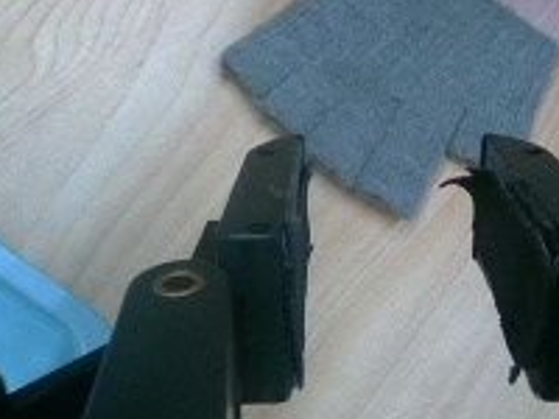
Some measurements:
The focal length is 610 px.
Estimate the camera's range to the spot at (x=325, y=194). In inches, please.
approx. 8.9 inches
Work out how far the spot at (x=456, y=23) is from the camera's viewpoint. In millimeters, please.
approx. 251 millimeters
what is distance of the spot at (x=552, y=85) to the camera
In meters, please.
approx. 0.249 meters
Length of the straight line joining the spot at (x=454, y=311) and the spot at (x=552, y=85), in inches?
approx. 4.3 inches
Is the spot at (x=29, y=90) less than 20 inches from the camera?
yes
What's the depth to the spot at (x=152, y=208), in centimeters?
approx. 21.7 centimeters
